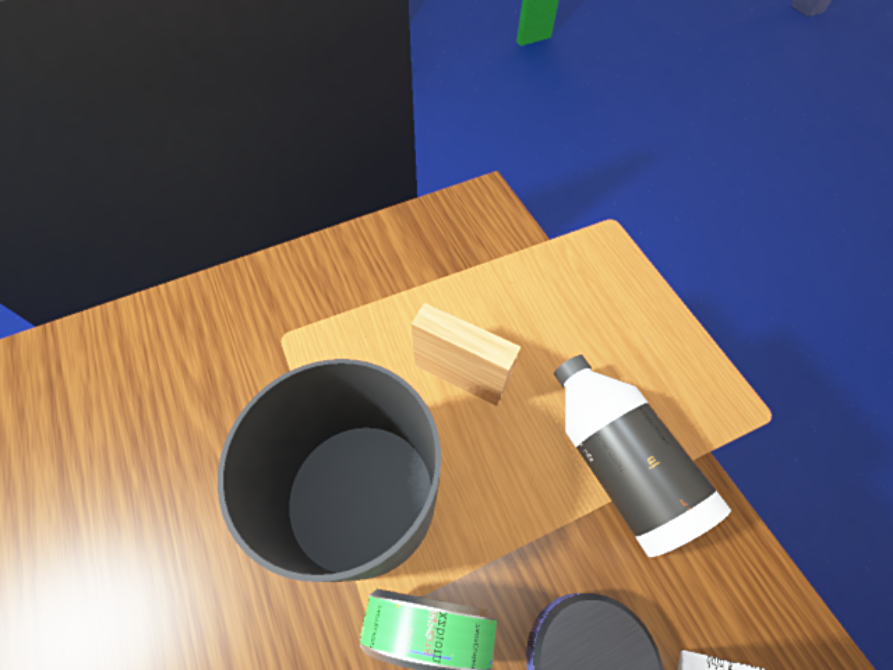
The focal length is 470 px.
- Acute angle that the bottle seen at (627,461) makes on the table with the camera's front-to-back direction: 30 degrees
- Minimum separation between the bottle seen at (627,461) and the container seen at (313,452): 0.111 meters
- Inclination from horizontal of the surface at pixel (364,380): 89 degrees
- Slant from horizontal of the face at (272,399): 89 degrees
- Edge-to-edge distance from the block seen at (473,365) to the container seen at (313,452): 0.061 meters
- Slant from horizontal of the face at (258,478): 89 degrees
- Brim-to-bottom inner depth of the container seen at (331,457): 0.125 meters
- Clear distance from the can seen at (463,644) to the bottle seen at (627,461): 0.119 meters
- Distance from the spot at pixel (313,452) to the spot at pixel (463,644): 0.194 meters
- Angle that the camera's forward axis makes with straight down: 29 degrees
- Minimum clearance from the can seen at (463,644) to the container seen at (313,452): 0.008 meters
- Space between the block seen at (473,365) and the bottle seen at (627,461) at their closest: 0.036 meters
